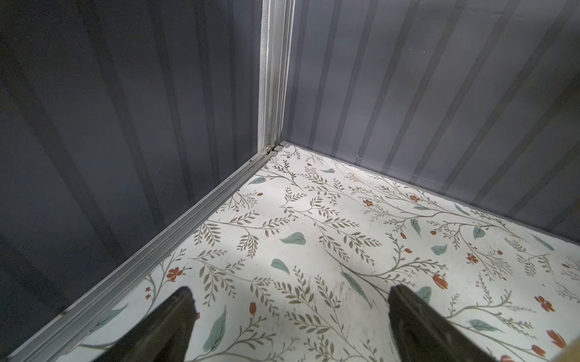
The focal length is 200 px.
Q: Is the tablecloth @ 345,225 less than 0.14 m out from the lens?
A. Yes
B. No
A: B
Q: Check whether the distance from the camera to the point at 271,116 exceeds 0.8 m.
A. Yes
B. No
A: B
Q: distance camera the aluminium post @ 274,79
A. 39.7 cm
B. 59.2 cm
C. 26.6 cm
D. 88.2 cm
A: A
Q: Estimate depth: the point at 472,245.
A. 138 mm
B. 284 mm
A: B
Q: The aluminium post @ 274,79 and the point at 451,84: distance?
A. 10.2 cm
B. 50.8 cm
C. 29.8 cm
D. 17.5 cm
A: C
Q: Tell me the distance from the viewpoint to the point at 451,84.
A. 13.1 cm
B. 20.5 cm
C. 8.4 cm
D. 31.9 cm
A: D
